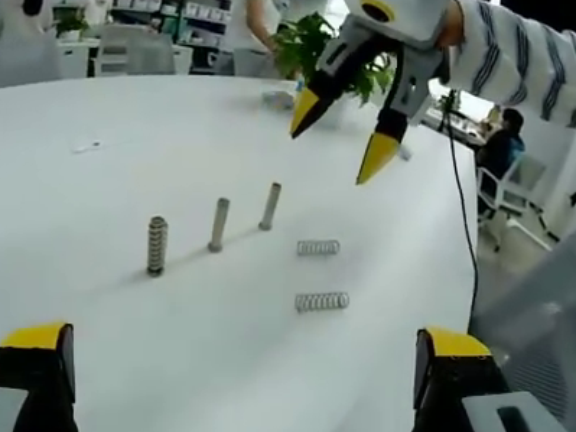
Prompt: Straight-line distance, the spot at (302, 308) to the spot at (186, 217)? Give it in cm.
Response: approx. 17.0 centimetres

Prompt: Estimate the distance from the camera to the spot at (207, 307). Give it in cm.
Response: approx. 24.2 centimetres

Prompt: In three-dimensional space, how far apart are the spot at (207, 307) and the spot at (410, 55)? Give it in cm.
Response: approx. 26.8 centimetres

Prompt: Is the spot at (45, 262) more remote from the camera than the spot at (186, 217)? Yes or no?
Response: no

